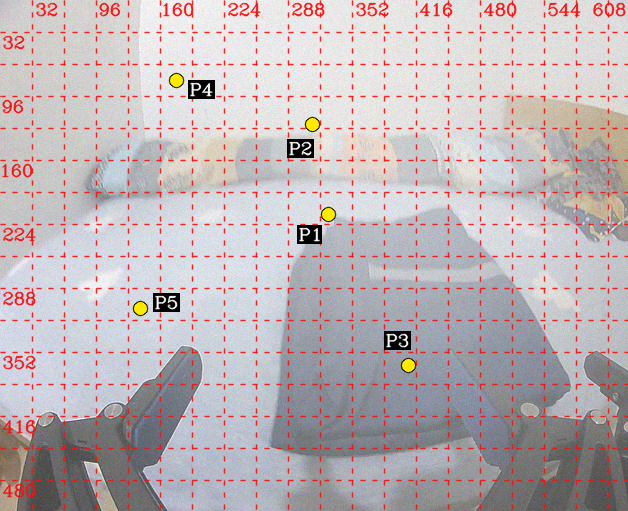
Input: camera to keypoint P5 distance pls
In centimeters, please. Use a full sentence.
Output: Keypoint P5 appears at a camera distance of 32.1 cm.
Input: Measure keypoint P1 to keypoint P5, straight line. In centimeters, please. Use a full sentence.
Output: The Euclidean distance from keypoint P1 to keypoint P5 measures 40.7 cm.
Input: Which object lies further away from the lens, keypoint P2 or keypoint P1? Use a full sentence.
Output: Of keypoint P2 and keypoint P1, the one sitting further away is keypoint P2.
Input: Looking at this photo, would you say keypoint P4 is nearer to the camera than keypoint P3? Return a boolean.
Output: False
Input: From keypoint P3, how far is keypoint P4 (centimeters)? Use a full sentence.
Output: The straight-line distance between keypoint P3 and keypoint P4 is 153.5 cm.
